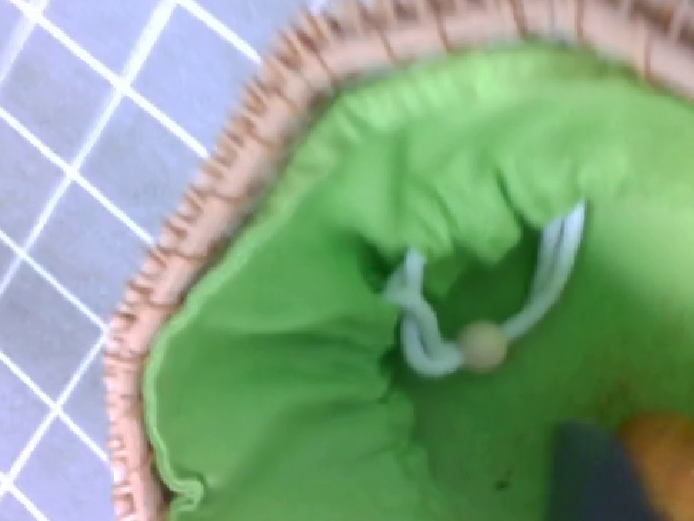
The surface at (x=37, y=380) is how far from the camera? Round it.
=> about 0.35 meters
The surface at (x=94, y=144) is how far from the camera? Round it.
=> about 0.33 meters
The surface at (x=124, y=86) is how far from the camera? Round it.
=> about 0.33 meters
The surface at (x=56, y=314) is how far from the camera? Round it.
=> about 0.35 meters
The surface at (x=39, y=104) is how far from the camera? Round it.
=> about 0.34 meters
